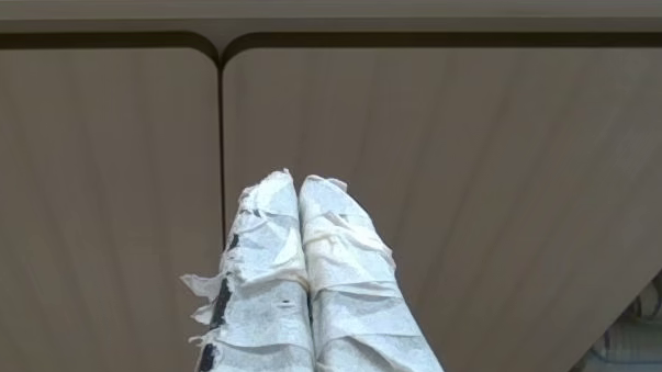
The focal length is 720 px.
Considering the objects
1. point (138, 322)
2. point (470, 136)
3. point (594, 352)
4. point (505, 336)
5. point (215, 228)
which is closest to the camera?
point (470, 136)

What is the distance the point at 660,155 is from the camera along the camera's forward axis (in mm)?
561

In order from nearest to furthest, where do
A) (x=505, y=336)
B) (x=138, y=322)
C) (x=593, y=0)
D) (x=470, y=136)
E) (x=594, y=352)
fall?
(x=593, y=0) → (x=470, y=136) → (x=138, y=322) → (x=505, y=336) → (x=594, y=352)

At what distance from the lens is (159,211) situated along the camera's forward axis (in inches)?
21.90

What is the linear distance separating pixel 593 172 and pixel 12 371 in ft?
2.100

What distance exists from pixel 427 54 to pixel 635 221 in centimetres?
27.7

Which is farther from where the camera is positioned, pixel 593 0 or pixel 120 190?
pixel 120 190

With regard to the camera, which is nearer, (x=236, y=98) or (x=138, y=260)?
(x=236, y=98)

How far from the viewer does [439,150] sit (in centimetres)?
53.5

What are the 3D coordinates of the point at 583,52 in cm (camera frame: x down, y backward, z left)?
(-8.1, -47.3, -15.3)

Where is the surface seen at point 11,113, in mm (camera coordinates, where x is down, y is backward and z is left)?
(-49, -460, 214)

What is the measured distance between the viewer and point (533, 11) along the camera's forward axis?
0.447 metres

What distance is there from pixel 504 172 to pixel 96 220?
320 millimetres

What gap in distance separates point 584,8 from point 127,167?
0.315 m

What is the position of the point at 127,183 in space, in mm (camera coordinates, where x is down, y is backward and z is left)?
(-2, -528, 154)

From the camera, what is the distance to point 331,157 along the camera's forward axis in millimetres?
527

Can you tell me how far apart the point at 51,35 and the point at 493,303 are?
491 millimetres

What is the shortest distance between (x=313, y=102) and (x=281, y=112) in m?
0.023

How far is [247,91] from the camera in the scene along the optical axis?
0.468 m

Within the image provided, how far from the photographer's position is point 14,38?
0.424m

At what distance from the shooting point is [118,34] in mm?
432

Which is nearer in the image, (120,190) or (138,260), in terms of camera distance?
(120,190)

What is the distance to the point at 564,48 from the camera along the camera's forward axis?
469 mm
